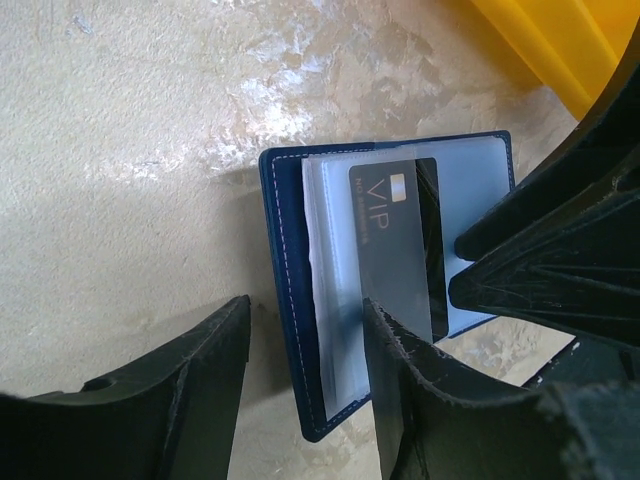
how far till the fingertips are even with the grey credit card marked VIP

3.5 centimetres.

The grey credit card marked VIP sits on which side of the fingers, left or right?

That's right.

